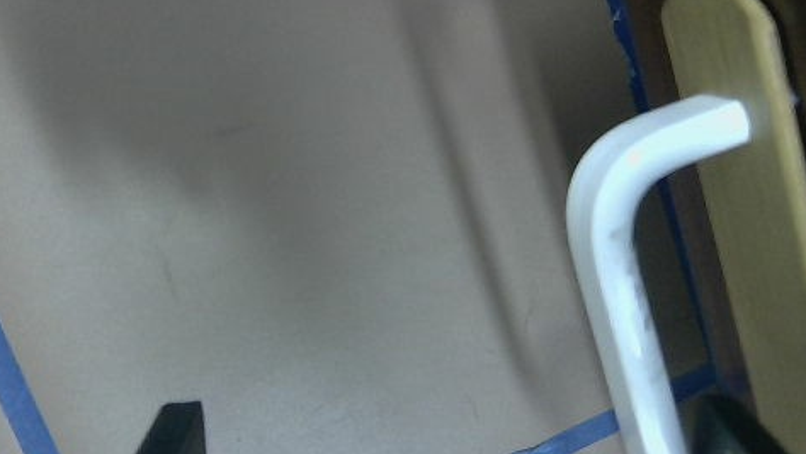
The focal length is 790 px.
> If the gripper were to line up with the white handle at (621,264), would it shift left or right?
right
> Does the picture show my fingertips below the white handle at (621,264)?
yes
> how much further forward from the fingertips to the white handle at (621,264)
approximately 1.1 centimeters
